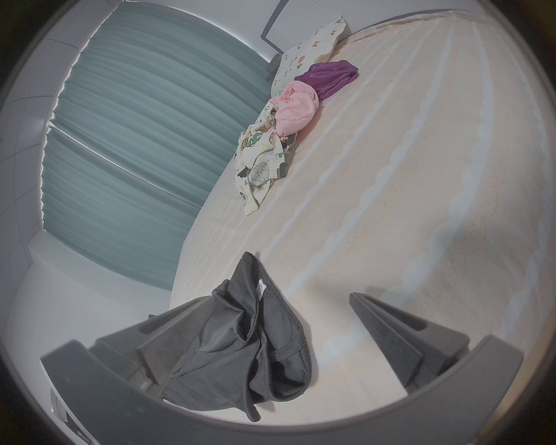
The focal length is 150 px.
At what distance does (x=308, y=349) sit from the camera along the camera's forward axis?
0.109 meters

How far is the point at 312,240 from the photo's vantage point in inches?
6.59

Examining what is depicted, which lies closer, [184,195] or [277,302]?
[277,302]

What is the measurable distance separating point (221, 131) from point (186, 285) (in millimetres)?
1401

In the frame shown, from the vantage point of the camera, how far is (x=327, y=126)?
0.243 m

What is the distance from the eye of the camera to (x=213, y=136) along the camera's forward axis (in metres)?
1.300

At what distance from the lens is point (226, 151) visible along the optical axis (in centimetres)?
141.8

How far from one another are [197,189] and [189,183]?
10.2 cm

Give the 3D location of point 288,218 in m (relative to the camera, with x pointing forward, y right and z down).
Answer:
(0.220, 0.016, -0.007)

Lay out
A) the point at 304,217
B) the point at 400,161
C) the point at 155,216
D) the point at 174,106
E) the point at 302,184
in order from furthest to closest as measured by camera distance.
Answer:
the point at 155,216 > the point at 174,106 > the point at 302,184 > the point at 304,217 > the point at 400,161

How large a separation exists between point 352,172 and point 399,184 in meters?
0.060

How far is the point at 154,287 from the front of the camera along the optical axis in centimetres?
185.2

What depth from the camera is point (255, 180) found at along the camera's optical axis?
308 millimetres

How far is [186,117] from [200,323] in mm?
1703

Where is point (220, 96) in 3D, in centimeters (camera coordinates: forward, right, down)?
(112.2, -54.7, -121.4)

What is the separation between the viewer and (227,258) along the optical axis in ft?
1.085

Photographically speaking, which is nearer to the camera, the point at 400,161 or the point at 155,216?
the point at 400,161

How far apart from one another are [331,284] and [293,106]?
348 millimetres

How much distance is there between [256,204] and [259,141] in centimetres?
13.2

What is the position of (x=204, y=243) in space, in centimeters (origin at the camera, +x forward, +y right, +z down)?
(57.5, -29.9, 8.3)

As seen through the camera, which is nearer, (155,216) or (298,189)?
(298,189)

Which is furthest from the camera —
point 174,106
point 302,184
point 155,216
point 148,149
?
point 155,216

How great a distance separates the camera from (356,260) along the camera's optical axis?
11.9cm
